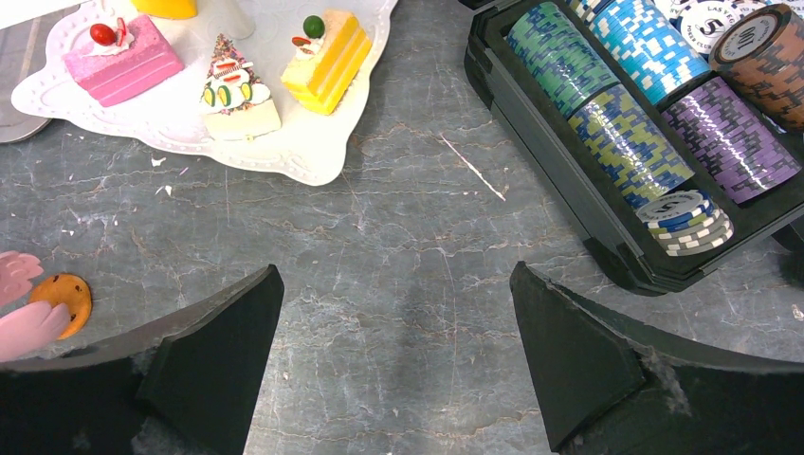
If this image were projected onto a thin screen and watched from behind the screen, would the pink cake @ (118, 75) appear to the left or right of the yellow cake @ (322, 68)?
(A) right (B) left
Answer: (A) right
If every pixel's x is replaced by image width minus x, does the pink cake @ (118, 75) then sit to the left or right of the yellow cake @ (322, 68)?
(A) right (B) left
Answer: (A) right
